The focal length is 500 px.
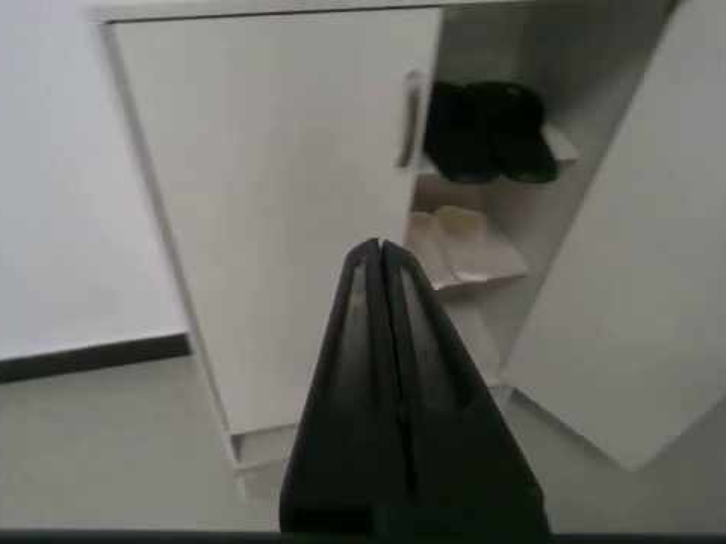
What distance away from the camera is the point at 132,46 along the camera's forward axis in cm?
31.3

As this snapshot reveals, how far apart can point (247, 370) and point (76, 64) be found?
0.406 metres

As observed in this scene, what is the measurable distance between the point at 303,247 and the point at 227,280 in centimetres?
8.1

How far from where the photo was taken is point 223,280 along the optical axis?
0.479 m

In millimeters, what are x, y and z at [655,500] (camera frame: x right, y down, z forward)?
(480, 377, 836)

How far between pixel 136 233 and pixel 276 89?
18.33 inches

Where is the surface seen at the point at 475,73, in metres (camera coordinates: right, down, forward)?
(0.153, -0.273, 0.695)

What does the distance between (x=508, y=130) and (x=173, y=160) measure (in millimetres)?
380

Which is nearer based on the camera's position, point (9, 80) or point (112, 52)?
point (112, 52)

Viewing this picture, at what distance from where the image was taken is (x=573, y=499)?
0.827 meters

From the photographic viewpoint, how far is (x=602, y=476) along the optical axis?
0.857 metres

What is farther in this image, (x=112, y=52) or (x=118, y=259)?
(x=118, y=259)

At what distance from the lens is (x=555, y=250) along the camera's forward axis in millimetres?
654

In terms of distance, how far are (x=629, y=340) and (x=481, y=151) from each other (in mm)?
294

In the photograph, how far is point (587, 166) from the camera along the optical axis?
577 millimetres

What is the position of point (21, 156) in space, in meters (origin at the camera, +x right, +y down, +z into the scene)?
(-0.433, -0.147, 0.612)

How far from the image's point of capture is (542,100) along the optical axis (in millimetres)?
642

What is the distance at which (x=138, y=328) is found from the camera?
0.869 meters

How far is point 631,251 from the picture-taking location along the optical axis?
55.7 cm

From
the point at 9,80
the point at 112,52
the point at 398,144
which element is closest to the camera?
the point at 112,52

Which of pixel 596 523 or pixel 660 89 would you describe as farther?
pixel 596 523

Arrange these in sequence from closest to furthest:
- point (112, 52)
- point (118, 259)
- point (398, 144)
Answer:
point (112, 52) < point (398, 144) < point (118, 259)

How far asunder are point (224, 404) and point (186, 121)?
396mm
